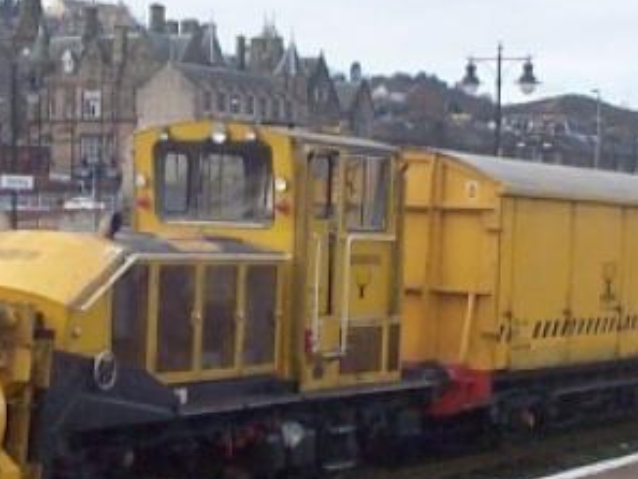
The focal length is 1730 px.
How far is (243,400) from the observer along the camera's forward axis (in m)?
13.7

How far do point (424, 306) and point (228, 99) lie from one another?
206 ft

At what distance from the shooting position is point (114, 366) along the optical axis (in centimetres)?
1198

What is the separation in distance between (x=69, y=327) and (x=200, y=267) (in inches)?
67.2

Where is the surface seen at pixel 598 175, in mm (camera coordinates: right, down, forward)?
(3299, -761, 20350)

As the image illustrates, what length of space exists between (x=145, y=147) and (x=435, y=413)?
4.29 m

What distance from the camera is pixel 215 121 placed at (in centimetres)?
1461

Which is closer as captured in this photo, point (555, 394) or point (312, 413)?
point (312, 413)

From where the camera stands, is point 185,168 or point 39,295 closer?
point 39,295

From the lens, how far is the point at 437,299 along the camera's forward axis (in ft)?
57.1

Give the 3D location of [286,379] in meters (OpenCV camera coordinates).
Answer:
(-0.27, 1.16, 14.29)

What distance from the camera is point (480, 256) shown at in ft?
56.2

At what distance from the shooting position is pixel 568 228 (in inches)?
737

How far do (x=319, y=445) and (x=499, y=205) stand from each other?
3.37m

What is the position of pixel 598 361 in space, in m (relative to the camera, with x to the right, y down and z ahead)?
(3.22, 1.41, 19.84)

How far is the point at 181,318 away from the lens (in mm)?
13037

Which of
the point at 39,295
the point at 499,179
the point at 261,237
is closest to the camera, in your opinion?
the point at 39,295

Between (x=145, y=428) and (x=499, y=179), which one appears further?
(x=499, y=179)

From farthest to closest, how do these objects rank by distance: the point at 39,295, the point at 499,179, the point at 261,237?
the point at 499,179 → the point at 261,237 → the point at 39,295

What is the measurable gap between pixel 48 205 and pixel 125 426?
46.1 metres

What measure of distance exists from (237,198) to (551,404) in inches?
247

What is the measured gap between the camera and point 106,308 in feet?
39.7

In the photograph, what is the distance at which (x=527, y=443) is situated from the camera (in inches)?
783
